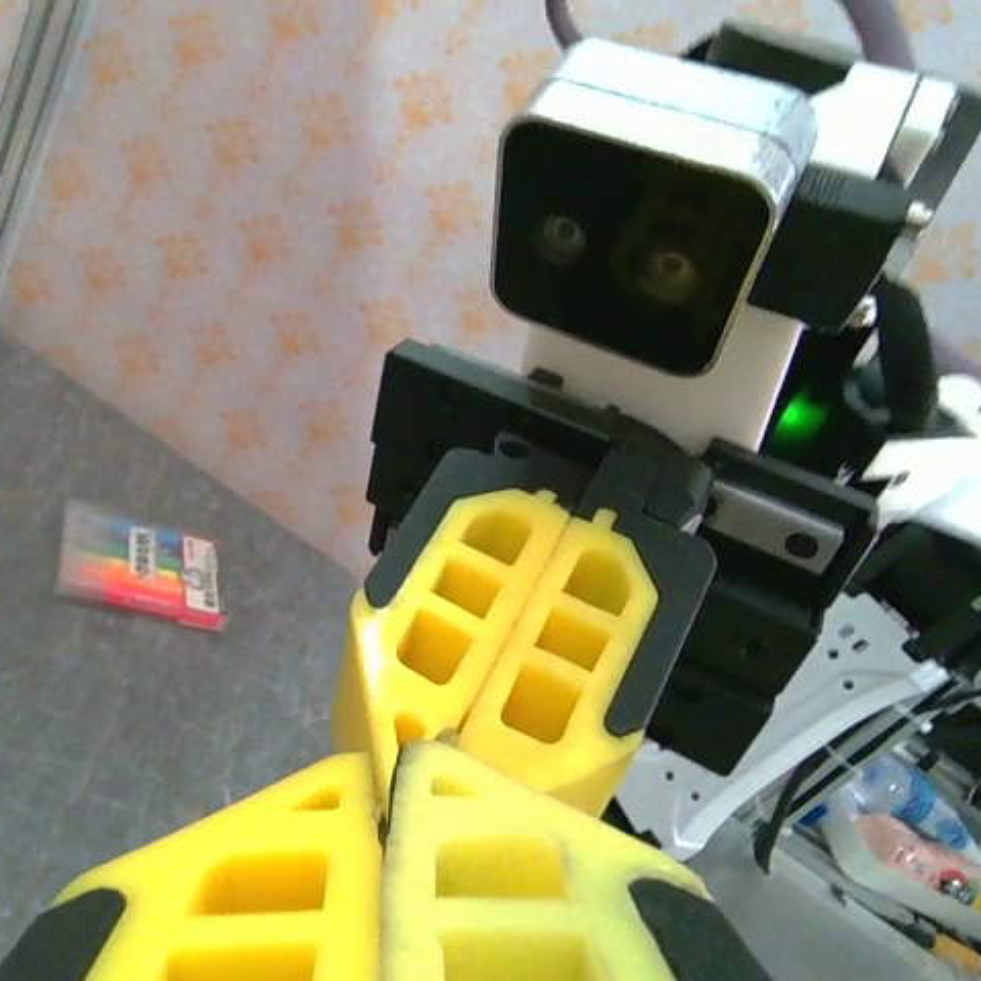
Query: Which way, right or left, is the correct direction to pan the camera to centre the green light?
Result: right
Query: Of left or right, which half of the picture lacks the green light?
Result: left
